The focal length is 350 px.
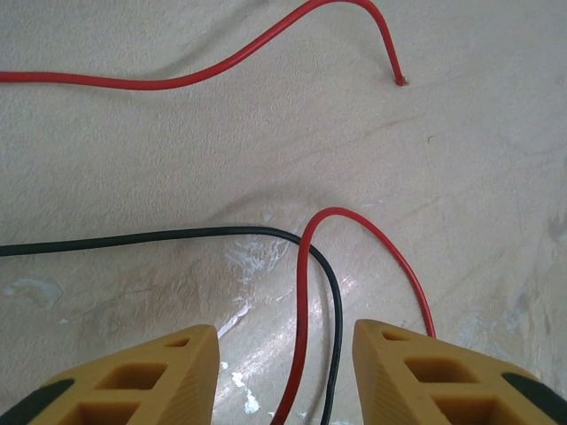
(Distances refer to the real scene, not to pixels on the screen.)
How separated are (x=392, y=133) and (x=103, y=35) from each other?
12.9 centimetres

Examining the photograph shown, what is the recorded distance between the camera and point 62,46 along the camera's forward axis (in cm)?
11.6

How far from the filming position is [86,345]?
0.12 metres

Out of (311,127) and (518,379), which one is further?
(311,127)

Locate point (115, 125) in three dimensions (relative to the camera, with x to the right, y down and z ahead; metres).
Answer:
(-0.058, -0.030, 0.121)

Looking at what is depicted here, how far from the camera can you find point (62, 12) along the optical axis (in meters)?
0.12

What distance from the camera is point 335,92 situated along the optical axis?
0.511ft

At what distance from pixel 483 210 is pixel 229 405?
162 mm

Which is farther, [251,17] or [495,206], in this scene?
[495,206]

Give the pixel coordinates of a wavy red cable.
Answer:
[221, 66]

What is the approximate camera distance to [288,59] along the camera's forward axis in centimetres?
14.8

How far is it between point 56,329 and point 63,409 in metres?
0.07

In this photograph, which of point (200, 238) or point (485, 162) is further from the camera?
point (485, 162)

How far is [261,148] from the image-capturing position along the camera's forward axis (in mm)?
142

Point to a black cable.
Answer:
(177, 235)

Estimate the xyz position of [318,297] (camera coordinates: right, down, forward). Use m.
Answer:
(0.017, 0.037, 0.149)

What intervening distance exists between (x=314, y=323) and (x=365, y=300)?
2.7cm

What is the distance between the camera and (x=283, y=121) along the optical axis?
14.6 centimetres

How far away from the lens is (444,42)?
0.598 ft
